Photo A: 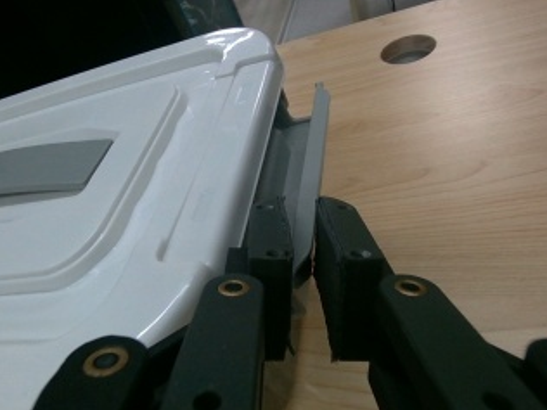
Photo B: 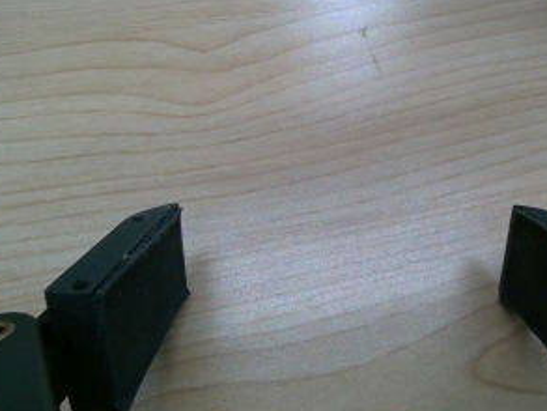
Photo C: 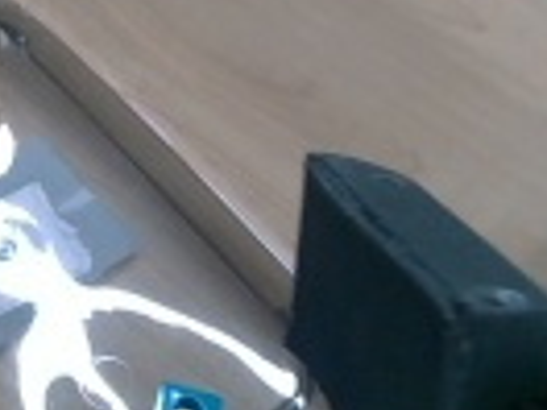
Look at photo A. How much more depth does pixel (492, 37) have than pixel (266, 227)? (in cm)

23.3

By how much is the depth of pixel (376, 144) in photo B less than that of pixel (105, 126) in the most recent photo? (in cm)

16.2

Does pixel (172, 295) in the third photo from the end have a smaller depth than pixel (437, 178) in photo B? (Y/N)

Y.

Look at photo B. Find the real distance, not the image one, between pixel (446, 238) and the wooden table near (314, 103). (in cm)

5.9

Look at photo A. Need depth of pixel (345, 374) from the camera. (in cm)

18.6

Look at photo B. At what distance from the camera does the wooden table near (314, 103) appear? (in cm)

13.1

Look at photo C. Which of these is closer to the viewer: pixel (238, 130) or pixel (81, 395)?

pixel (81, 395)

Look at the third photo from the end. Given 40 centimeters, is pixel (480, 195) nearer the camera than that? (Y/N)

Y.

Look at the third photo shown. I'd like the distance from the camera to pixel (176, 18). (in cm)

27.6

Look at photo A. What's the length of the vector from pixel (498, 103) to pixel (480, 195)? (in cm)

8.9

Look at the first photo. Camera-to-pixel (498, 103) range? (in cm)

26.9

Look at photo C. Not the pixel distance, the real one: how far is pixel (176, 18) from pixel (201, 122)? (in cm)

3.5

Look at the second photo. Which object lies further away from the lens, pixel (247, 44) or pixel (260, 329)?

pixel (247, 44)

